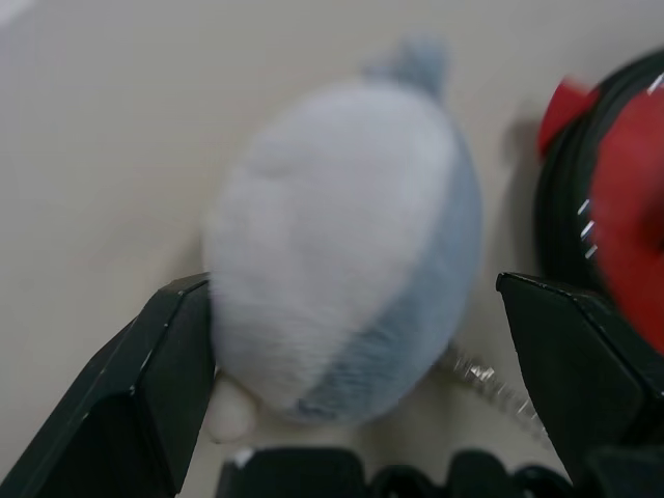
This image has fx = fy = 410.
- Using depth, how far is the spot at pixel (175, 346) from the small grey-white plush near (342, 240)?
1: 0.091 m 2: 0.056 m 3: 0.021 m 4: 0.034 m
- 4: 0.034 m
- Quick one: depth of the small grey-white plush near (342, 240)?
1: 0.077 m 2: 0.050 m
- 1: 0.077 m
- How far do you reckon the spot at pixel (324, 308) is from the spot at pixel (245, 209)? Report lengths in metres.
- 0.028 m
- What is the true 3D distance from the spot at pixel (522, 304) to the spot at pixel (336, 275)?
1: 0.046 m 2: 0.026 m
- 1: 0.046 m
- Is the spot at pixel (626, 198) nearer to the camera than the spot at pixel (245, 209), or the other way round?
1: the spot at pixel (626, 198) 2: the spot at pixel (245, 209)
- 2: the spot at pixel (245, 209)
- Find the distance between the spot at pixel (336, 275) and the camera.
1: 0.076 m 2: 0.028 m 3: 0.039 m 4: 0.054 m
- 1: 0.076 m
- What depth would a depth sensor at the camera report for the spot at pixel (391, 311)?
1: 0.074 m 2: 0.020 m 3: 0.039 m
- 1: 0.074 m
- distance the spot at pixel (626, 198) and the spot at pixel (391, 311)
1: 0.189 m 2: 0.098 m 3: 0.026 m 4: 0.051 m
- 2: 0.098 m
